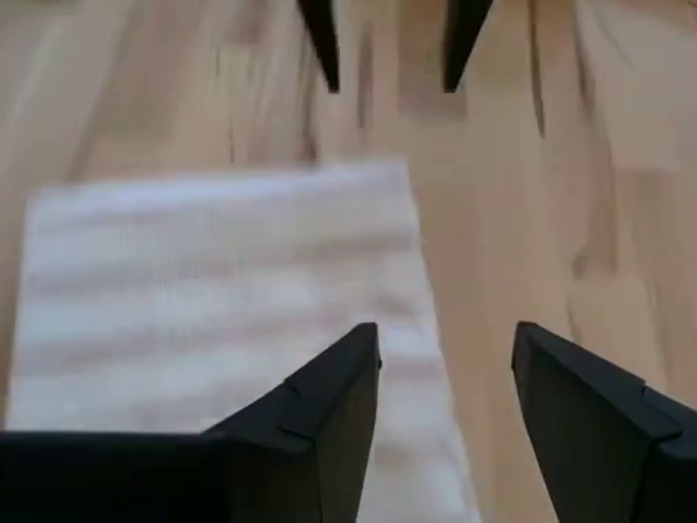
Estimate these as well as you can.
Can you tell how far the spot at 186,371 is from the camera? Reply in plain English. About 22.3 cm.
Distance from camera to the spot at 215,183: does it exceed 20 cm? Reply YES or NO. YES
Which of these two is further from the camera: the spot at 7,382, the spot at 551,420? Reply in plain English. Looks like the spot at 7,382.
